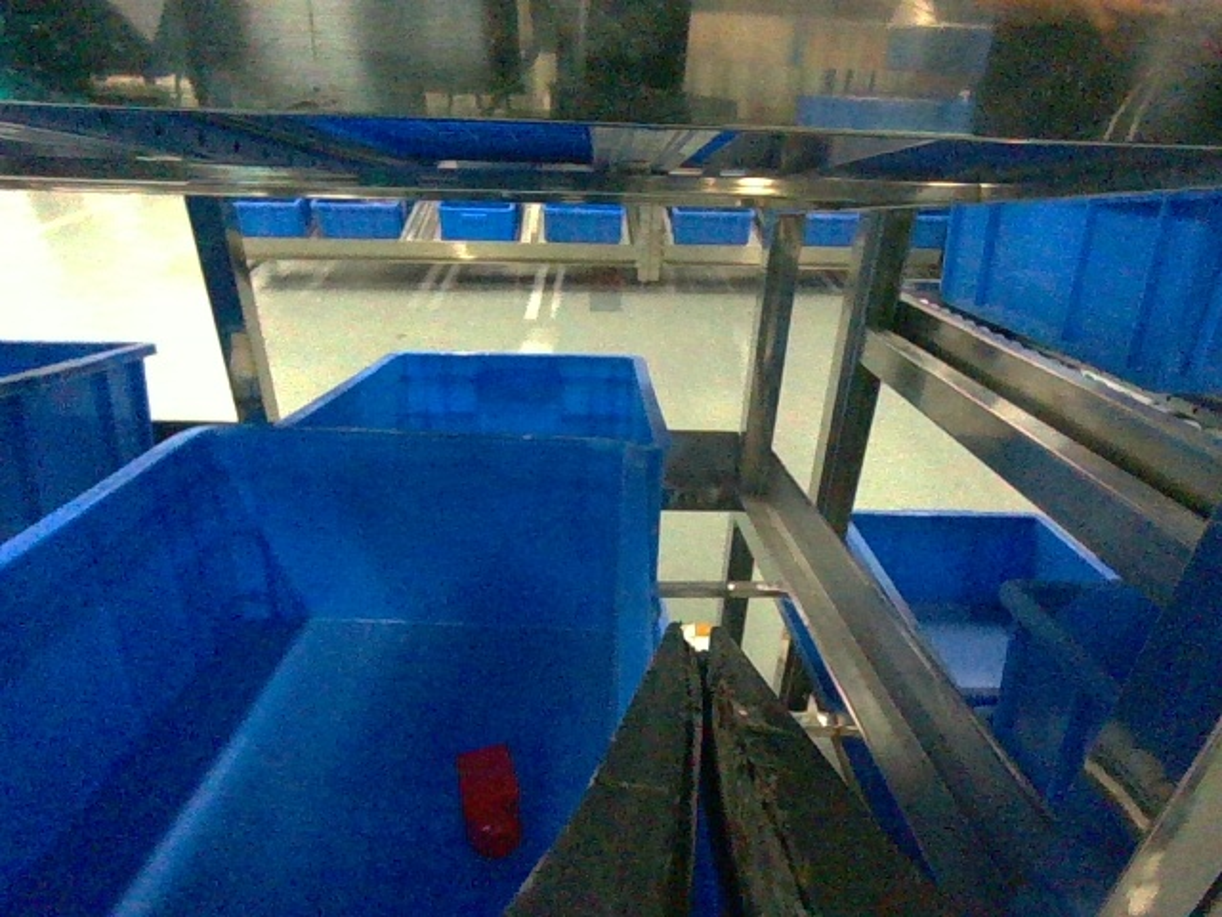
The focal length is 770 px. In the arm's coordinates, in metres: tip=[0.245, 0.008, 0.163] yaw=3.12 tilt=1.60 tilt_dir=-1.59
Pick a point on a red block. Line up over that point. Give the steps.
Red block: at (485, 768)
Spot straight below the gripper: below the picture
Error right in the picture ~ -0.084 m
Error up in the picture ~ 0.221 m
Picture right, in the arm's axes = (cos(yaw), sin(yaw)) = (cos(3.12), sin(3.12)) = (-1.000, 0.022)
Picture up, in the arm's axes = (-sin(yaw), cos(yaw)) = (-0.022, -1.000)
Move = error right * picture right + error up * picture up = -0.084 * (-1.000, 0.022) + 0.221 * (-0.022, -1.000) = (0.079, -0.223) m
Target = tip + move = (0.245, 0.008) + (0.079, -0.223) = (0.324, -0.215) m
Distance to move = sqrt(0.079**2 + (-0.223)**2) = 0.237 m
Lined up already (within 0.02 m)? 0.237 >= 0.02, so no
